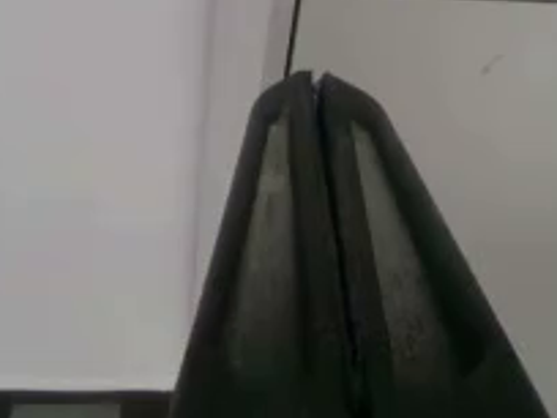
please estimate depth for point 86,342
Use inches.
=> 34 inches
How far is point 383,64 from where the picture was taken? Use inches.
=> 13 inches
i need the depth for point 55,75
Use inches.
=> 25 inches
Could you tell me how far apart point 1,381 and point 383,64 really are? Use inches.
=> 26 inches
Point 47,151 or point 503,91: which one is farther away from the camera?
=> point 47,151
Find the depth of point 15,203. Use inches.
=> 28 inches
